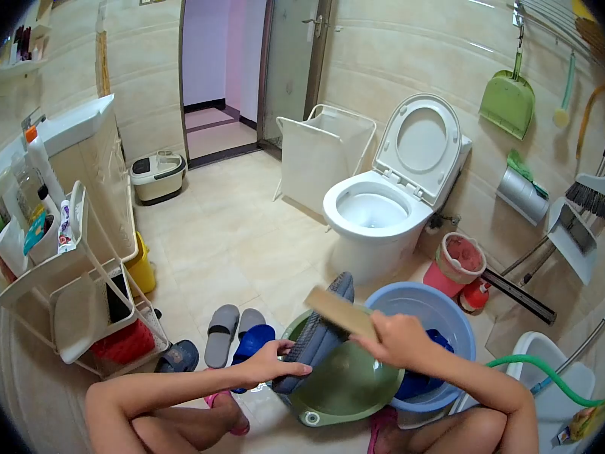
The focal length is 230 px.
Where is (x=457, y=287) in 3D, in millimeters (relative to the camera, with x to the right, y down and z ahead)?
(806, 314, 988)

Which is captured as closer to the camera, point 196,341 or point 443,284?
point 196,341

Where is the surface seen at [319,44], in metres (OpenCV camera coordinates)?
(0.093, -1.060, 1.040)

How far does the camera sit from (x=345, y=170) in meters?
1.12

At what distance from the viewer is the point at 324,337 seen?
1.138ft

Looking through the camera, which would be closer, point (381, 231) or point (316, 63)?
point (381, 231)

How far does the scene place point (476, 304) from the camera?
900 millimetres

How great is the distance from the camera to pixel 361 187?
3.151ft

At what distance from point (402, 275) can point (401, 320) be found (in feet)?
3.01

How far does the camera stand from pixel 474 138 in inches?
31.48

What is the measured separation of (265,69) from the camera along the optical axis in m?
1.47

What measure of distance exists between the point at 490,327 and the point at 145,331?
5.244ft

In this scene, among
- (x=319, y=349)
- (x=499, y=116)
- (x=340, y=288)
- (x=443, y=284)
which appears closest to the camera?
(x=319, y=349)

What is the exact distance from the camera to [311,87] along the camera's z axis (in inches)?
48.72

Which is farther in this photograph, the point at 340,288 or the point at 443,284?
the point at 443,284

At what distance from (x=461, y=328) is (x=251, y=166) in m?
1.60

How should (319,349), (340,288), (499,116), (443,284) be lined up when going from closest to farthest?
1. (319,349)
2. (340,288)
3. (499,116)
4. (443,284)

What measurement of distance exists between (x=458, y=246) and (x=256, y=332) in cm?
104.9

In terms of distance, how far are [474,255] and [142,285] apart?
60.32 inches

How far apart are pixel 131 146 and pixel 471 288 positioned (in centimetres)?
211.7

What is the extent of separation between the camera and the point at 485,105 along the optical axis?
0.65 m

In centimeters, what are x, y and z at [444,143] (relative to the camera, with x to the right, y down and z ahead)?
(55.7, -33.4, 75.4)

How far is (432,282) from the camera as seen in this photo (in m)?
1.09
